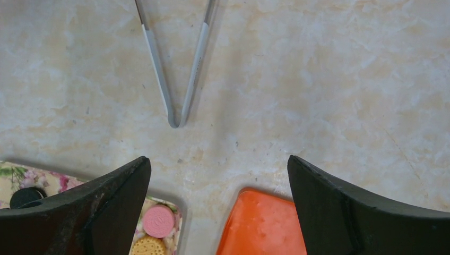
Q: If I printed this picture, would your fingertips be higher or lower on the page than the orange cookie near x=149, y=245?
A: In the picture, the fingertips appear higher than the orange cookie near x=149, y=245.
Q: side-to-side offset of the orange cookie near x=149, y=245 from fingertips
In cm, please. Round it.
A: That's 10cm to the left.
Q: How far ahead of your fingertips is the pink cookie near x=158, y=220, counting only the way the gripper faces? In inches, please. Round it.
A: I'd say 1in.
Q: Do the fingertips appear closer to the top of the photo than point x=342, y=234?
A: Yes.
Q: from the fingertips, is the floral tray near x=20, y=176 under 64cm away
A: yes
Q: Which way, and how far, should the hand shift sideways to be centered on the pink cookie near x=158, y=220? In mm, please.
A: That's 89mm to the left.
